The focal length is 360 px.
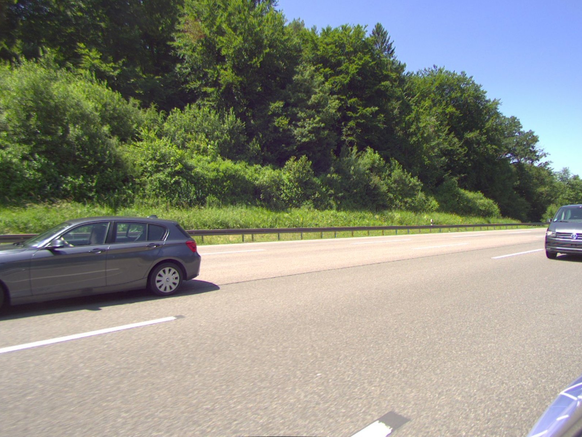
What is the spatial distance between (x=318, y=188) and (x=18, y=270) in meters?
29.0

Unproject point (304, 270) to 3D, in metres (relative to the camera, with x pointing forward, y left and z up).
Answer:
(9.56, -0.36, -1.32)

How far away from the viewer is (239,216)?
25274 millimetres

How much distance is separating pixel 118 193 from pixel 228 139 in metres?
11.6

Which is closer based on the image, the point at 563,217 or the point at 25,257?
the point at 25,257

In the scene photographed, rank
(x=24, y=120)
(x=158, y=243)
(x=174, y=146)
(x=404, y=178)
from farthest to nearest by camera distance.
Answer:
(x=404, y=178)
(x=174, y=146)
(x=24, y=120)
(x=158, y=243)

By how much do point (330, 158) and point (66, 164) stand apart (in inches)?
1025

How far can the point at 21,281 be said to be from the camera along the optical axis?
5.22 metres

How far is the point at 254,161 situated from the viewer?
32.9 m

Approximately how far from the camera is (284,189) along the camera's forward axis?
30572 mm

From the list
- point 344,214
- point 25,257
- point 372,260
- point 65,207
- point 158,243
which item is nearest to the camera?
point 25,257

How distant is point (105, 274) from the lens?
19.4ft

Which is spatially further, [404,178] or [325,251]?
[404,178]

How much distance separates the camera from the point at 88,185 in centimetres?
2033

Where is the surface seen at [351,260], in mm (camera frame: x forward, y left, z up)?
(11817, -1973, -1325)

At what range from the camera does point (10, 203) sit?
58.0 feet

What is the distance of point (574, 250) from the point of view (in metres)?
12.4

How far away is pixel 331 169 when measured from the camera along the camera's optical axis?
34534 millimetres

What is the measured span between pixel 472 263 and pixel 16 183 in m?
20.8

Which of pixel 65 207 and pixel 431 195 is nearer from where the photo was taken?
pixel 65 207

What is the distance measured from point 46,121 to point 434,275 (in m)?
22.3

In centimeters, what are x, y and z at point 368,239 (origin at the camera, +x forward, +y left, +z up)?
(2314, -492, -128)

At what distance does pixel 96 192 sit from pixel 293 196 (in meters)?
15.4
